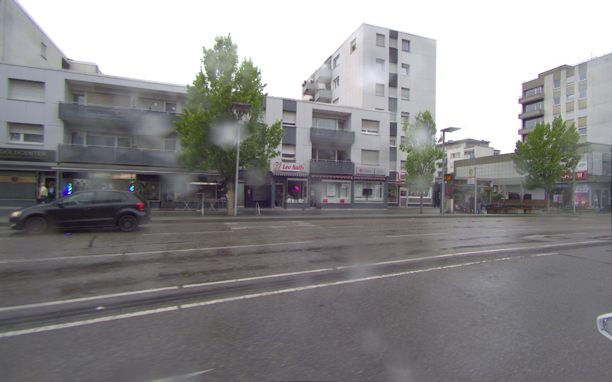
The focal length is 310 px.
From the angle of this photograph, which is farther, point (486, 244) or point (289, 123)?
point (289, 123)

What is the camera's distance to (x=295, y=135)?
88.8 feet

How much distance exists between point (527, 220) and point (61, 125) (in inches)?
1159

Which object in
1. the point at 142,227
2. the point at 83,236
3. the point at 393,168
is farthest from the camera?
the point at 393,168

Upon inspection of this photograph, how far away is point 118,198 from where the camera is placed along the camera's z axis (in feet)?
34.8

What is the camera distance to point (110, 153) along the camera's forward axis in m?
22.0

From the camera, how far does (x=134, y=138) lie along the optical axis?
22542mm

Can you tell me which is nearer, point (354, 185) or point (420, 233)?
point (420, 233)

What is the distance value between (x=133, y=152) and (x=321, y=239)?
62.3 feet

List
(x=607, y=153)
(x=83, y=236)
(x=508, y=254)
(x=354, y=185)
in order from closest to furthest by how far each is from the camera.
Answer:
(x=508, y=254) < (x=83, y=236) < (x=354, y=185) < (x=607, y=153)

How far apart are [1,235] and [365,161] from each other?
25.4 metres

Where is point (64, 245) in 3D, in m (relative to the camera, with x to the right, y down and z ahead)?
(-5.50, 1.13, 7.09)

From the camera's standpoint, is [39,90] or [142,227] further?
[39,90]

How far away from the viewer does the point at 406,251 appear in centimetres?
754

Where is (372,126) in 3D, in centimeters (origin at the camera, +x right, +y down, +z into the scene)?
(613, -617, 2992)

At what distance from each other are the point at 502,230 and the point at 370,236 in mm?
6288

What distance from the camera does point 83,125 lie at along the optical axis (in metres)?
22.7

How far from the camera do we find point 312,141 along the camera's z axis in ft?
94.3

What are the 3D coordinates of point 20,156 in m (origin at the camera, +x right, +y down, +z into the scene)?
(-18.63, -2.26, 20.30)

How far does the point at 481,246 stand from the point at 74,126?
26771 mm

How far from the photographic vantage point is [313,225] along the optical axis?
1231cm

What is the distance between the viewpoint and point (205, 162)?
18.7m

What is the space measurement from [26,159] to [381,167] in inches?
1067
